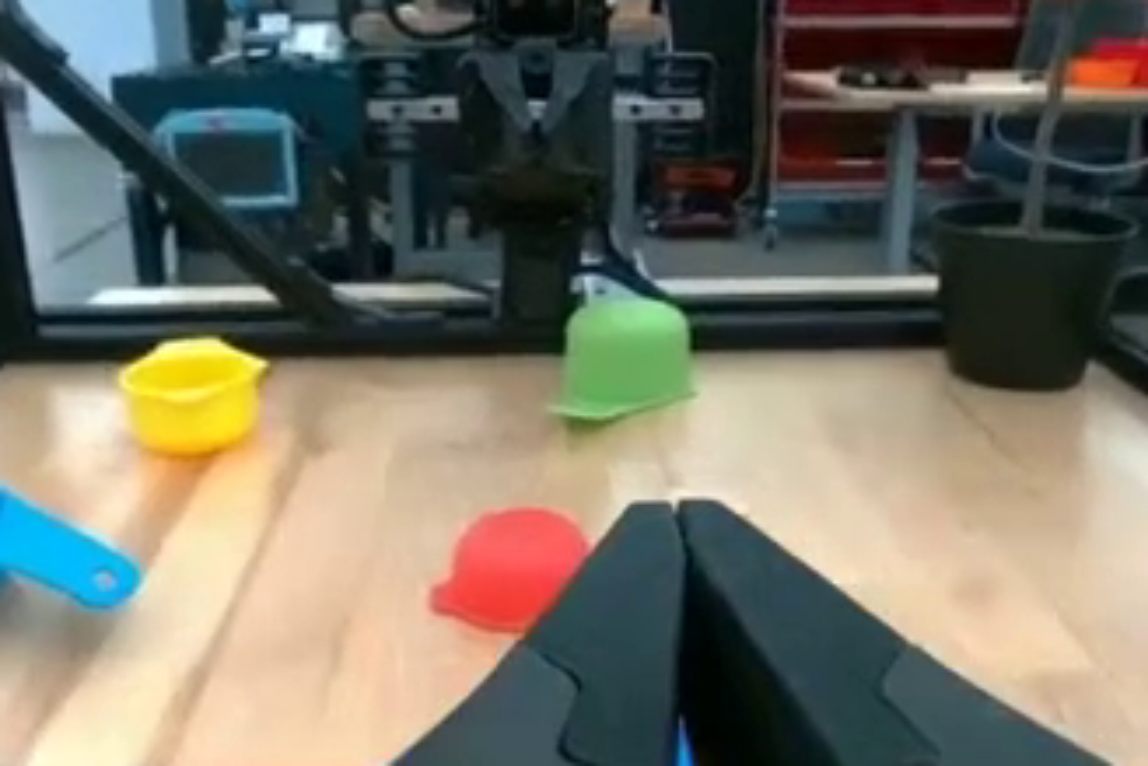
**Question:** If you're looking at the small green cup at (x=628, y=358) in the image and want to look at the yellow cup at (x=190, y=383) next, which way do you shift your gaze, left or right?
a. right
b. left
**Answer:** b.

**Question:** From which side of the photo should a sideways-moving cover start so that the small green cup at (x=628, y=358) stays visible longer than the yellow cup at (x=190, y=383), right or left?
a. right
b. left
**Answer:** b.

